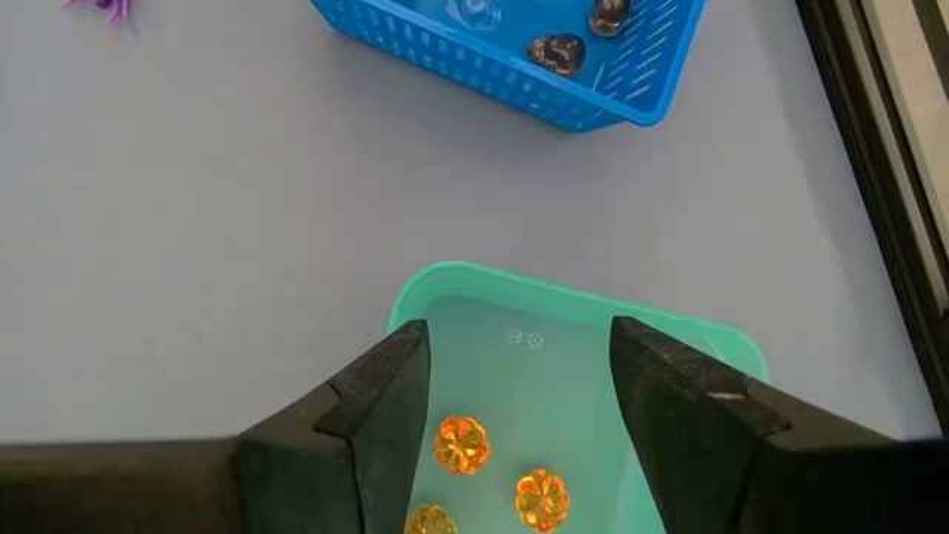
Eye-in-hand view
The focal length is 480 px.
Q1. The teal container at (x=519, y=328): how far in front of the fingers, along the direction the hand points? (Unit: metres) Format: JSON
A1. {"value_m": 0.095}

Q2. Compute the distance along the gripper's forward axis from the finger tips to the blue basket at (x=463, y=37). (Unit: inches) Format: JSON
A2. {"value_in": 3.4}

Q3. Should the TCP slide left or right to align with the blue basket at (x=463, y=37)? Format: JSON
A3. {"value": "left"}

